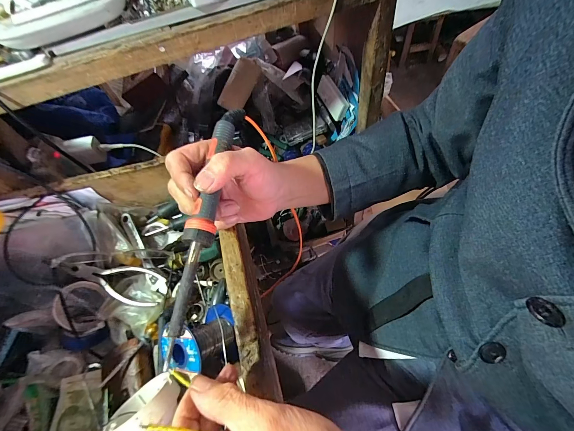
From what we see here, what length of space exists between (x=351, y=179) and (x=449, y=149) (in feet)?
0.37

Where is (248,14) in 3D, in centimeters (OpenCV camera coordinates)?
(-5.0, -26.2, 37.8)

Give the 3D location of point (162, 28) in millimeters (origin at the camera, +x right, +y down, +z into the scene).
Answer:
(-159, -240, 371)

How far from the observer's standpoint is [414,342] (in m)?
0.38

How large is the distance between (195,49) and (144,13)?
74mm

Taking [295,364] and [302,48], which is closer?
[302,48]

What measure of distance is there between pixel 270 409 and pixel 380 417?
0.28 m

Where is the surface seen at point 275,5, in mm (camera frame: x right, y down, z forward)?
(-15, -274, 378)

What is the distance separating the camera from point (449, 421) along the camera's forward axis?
1.123 ft

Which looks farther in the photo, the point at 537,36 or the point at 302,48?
the point at 302,48

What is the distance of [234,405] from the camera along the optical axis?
187 mm

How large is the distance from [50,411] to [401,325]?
42.1 cm

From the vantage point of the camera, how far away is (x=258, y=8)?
0.38 metres

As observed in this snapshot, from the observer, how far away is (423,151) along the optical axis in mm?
368

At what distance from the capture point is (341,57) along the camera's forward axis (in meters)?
0.63

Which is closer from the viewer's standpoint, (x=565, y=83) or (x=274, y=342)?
(x=565, y=83)

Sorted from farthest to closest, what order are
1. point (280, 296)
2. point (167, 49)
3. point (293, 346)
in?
point (293, 346) → point (280, 296) → point (167, 49)

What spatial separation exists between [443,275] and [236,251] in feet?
0.74

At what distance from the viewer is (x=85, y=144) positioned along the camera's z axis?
1.511ft

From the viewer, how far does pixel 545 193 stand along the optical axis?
0.578ft

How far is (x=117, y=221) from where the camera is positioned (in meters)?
0.41

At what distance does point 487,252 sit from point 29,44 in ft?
1.77

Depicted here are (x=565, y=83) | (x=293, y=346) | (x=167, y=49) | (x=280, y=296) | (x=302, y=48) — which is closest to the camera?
(x=565, y=83)
